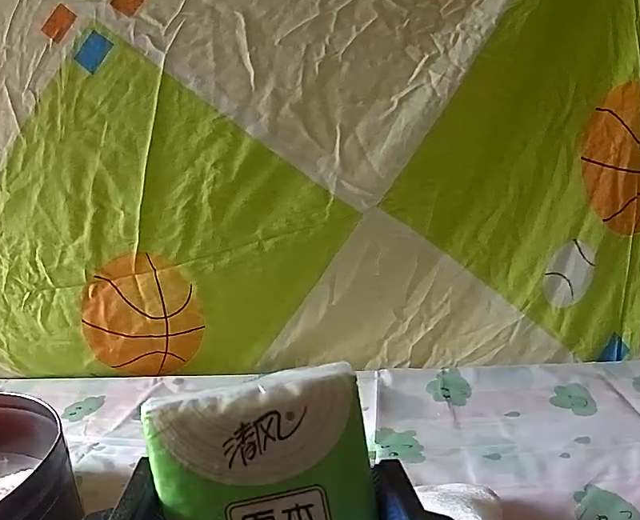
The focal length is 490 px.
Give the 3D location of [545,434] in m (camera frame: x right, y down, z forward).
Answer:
(0.178, 0.127, 0.335)

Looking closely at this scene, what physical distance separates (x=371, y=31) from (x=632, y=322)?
402mm

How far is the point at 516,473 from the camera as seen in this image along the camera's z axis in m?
0.290

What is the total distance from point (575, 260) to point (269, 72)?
35.4cm

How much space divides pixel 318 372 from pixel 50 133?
49.1 cm

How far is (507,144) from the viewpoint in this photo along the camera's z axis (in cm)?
45.4

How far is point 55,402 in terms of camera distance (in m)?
0.478

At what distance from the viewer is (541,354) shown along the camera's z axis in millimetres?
481

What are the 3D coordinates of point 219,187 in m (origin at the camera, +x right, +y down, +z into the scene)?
(-0.094, -0.071, 0.463)

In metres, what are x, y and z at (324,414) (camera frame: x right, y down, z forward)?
(0.001, 0.032, 0.098)

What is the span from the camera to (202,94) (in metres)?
0.450

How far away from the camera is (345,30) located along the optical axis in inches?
17.09

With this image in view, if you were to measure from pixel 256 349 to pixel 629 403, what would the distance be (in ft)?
1.243

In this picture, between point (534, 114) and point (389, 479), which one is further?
point (534, 114)

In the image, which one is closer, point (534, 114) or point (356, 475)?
point (356, 475)

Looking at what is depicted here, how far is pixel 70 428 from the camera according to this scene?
0.408m

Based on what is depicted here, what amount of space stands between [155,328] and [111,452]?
0.544 feet

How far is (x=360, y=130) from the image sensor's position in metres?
0.450

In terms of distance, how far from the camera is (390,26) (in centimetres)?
43.1

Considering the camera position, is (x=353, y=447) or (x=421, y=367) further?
(x=421, y=367)

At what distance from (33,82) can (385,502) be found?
0.552 m
